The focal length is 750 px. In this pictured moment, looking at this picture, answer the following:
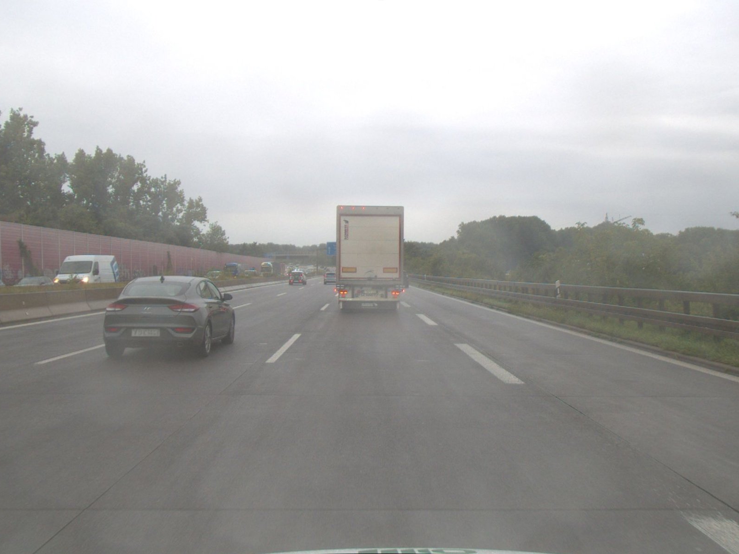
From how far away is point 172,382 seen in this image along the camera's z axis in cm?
1088

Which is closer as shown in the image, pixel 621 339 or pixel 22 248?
pixel 621 339

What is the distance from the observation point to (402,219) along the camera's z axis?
27810 mm

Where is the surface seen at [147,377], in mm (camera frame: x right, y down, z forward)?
(-3282, 1416, 11080)

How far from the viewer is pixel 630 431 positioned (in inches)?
289

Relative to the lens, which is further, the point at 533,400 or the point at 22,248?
the point at 22,248

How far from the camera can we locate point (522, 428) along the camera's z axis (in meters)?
7.45

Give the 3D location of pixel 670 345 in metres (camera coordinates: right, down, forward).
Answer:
(5.98, 1.30, 14.77)

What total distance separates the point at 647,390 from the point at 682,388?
1.57 ft

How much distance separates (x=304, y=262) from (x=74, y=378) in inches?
664

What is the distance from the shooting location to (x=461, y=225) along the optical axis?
27686 millimetres

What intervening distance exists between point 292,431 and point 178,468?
1.65 m

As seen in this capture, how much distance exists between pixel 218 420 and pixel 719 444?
4863 millimetres

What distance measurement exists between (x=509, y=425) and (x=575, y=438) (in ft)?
2.52

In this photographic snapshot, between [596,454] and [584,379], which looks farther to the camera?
[584,379]

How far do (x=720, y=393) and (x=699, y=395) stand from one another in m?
0.42

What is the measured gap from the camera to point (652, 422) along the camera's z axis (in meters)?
7.91

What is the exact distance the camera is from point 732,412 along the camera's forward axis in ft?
27.3

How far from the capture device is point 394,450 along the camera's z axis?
21.4 ft

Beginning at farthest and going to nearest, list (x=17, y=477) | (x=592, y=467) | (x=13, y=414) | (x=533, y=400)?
(x=533, y=400)
(x=13, y=414)
(x=592, y=467)
(x=17, y=477)

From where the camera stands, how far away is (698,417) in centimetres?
809

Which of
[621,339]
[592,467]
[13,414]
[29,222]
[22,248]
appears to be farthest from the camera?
[29,222]

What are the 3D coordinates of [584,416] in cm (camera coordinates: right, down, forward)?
(235, 146, 812)
